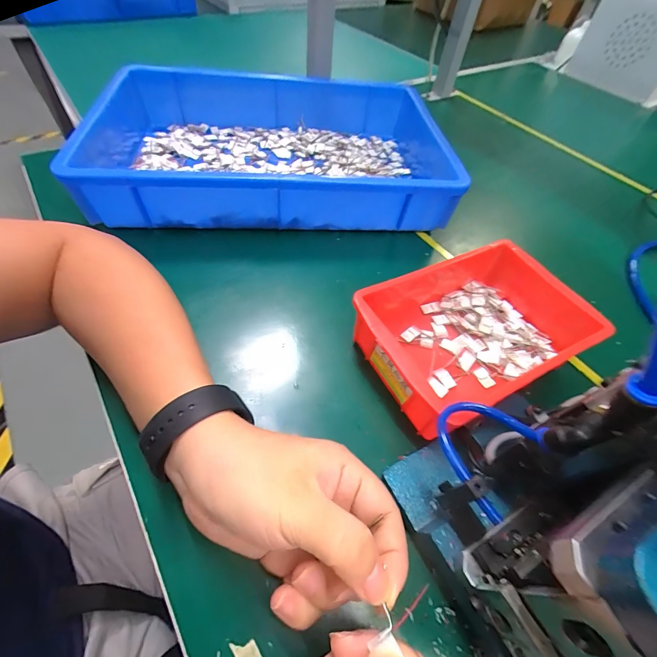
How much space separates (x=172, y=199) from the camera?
1.135 feet

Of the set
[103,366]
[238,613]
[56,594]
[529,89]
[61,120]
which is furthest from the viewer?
[529,89]

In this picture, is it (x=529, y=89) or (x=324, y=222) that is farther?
(x=529, y=89)

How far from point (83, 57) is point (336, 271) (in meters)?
0.781

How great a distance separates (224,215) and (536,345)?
36.0 cm

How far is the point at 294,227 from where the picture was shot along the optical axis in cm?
41.0

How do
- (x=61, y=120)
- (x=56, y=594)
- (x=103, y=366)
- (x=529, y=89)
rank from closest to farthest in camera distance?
(x=103, y=366)
(x=56, y=594)
(x=61, y=120)
(x=529, y=89)

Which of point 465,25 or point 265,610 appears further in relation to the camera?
point 465,25

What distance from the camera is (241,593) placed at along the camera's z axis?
8.23 inches

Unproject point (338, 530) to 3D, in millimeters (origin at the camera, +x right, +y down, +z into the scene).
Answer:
(4, 90, 149)

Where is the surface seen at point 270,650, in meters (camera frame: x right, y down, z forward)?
(-0.034, 0.188, 0.195)

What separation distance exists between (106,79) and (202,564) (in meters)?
0.924

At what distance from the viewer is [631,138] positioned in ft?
2.937

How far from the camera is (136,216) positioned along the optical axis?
362mm

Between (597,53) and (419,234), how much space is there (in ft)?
2.959

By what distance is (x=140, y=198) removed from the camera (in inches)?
13.37

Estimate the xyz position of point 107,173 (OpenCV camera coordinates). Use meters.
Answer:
(-0.208, -0.146, 0.314)

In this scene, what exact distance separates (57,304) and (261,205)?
21.5cm

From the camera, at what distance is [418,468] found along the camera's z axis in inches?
9.77

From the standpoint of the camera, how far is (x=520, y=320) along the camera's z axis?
13.81 inches

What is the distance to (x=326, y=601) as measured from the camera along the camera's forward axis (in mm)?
171

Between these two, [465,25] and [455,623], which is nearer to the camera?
[455,623]

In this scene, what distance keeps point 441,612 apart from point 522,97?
5.726ft
